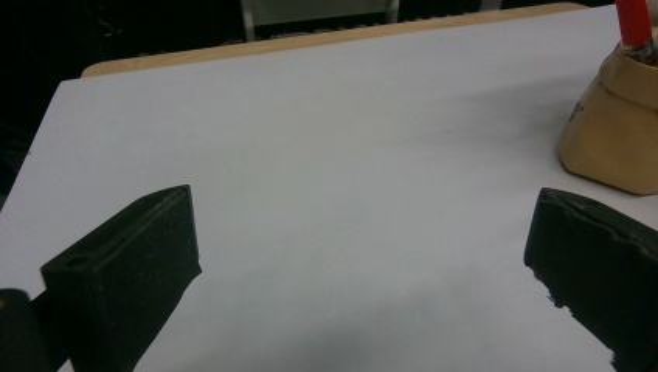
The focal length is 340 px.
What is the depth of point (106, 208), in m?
0.209
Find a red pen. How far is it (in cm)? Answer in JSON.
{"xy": [640, 41], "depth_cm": 18.0}
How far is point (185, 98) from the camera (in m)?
0.309
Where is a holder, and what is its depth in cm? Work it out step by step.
Position in the image: (609, 141)
Edge pixels: (608, 56), (608, 185)
Size in pixels = 185 - 56 = 129 px
Real size ≈ 7.9 cm
Distance = focal length × real size / size in pixels = 340 × 7.9 / 129 = 20.8 cm
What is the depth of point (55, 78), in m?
1.103
